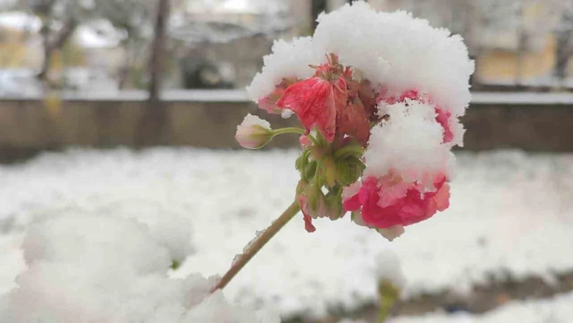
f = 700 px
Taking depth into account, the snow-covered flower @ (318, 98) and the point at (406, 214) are 4cm apart.
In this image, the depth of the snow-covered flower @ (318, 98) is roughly 21cm.
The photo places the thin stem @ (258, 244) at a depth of 24cm.
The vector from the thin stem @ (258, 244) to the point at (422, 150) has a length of 7cm.
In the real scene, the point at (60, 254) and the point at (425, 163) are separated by 15cm, point to point.
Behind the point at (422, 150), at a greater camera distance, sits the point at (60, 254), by 7cm.
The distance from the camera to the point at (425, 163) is 20cm.
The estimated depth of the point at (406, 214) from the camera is 20cm.
